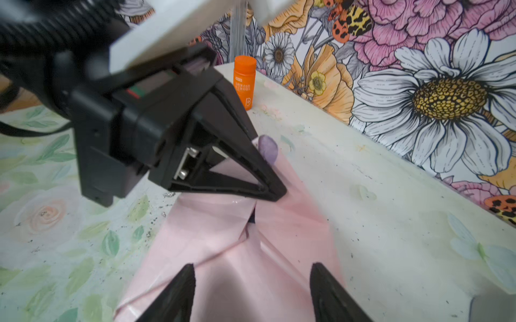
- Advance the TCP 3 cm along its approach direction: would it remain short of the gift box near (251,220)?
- Yes.
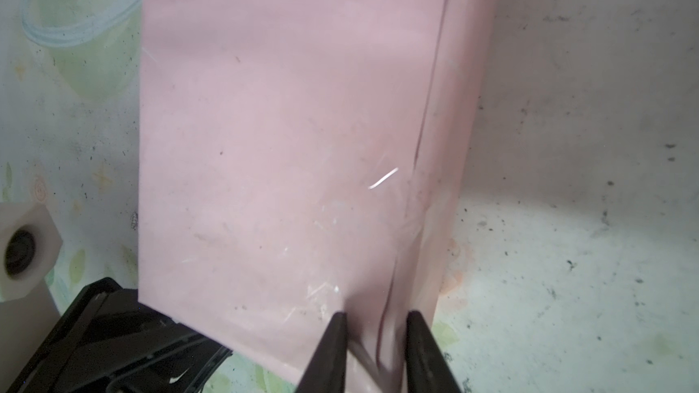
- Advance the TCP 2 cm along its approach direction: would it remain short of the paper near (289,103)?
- Yes.
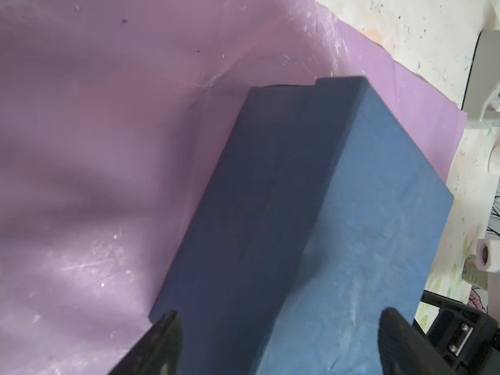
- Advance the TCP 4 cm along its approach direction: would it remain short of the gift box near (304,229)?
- No.
